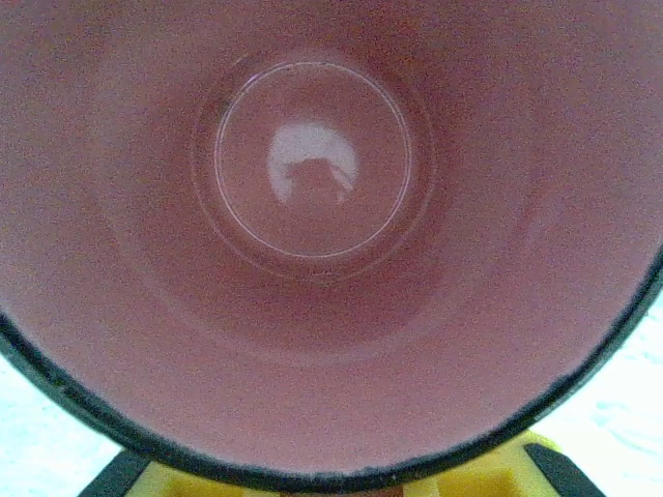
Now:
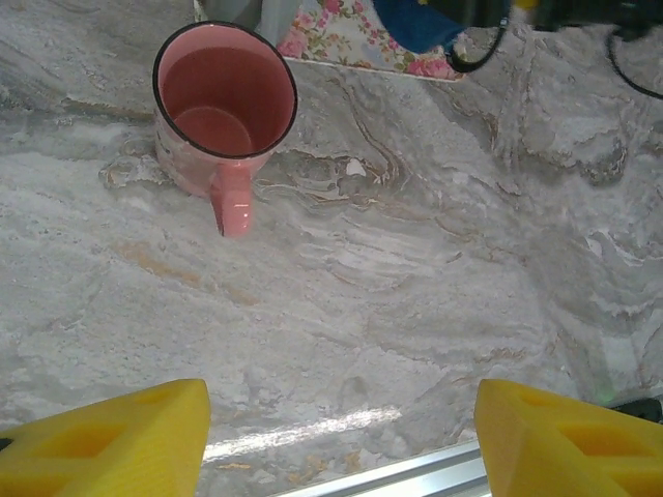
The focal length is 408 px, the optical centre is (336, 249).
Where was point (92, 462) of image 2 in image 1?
on the gripper
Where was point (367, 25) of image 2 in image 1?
out of view
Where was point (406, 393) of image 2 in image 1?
out of view
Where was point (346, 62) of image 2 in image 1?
out of view
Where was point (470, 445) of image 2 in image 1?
out of view
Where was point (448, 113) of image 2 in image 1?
out of view
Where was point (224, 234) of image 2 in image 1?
out of view
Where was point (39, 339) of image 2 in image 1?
out of view
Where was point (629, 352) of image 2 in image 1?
out of view
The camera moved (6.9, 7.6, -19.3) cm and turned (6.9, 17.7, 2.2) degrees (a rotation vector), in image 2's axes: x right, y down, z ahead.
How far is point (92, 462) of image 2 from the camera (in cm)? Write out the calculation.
Match in image 1: it moves with the camera, so can't triangulate
Depth ≈ 5.8 cm
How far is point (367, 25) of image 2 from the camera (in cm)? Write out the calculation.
Match in image 1: out of view, so can't triangulate
Depth ≈ 42.9 cm
